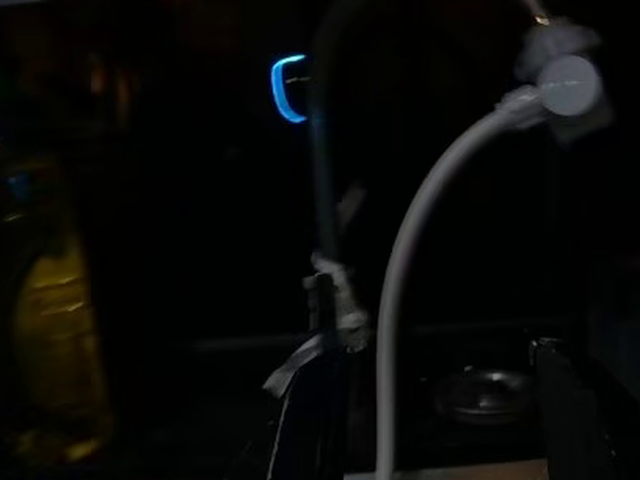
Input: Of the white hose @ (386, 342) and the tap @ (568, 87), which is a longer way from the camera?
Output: white hose
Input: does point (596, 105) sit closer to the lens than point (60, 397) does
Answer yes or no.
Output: Yes.
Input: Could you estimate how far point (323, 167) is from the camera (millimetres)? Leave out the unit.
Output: 409
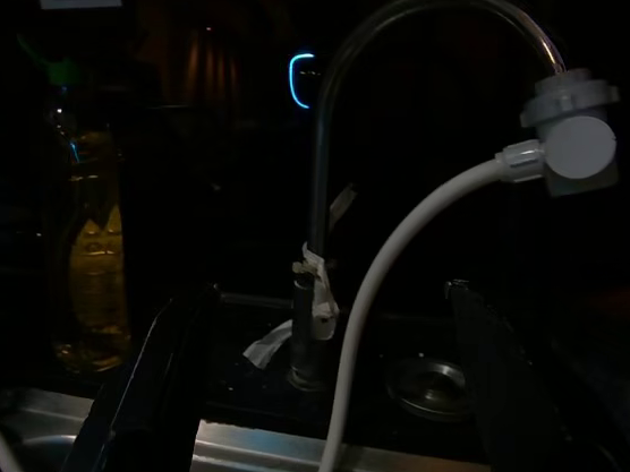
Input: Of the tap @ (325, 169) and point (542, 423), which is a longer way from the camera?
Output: tap @ (325, 169)
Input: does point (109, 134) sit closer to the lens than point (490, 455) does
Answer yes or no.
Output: No.
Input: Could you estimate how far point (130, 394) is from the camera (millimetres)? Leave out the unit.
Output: 67
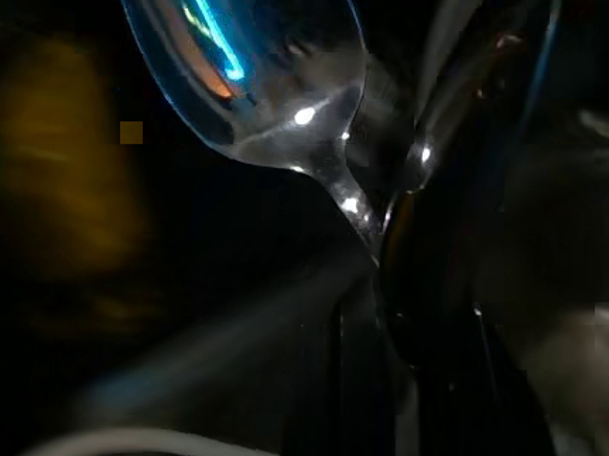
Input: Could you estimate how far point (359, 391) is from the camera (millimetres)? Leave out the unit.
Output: 74
